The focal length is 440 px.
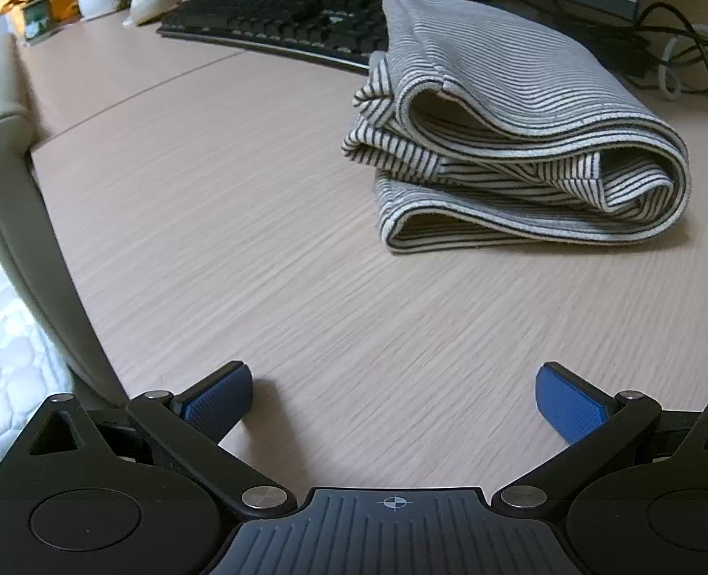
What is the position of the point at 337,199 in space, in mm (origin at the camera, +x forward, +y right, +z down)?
(249, -10, -50)

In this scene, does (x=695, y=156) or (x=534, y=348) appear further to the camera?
(x=695, y=156)

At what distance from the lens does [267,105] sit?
0.331 m

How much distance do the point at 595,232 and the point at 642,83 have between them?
11.26 inches

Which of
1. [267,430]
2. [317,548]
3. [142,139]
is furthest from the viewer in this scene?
[142,139]

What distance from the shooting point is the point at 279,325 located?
19.2 cm

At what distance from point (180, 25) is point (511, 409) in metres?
0.574

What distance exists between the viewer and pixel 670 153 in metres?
0.157

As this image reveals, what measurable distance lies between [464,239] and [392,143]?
0.062 m

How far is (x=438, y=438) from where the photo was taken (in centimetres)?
15.2

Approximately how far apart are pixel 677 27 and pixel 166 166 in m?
0.479

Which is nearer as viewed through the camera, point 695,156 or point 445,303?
point 445,303

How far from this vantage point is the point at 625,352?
0.170 m

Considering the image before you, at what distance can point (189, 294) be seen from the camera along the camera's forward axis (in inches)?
8.13

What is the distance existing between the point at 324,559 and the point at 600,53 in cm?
46.7

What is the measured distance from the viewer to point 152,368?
0.584 ft

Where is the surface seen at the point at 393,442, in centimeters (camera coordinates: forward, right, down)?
(15.3, 1.3, 5.6)

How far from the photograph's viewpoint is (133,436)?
88mm

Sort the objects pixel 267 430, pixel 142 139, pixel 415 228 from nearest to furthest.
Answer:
pixel 267 430
pixel 415 228
pixel 142 139

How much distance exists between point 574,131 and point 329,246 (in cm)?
12.9

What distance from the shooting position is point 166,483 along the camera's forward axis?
6.6cm

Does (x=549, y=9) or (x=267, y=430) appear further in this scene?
(x=549, y=9)

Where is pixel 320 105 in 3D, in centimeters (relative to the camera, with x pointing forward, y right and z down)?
(32.3, -2.8, -14.0)
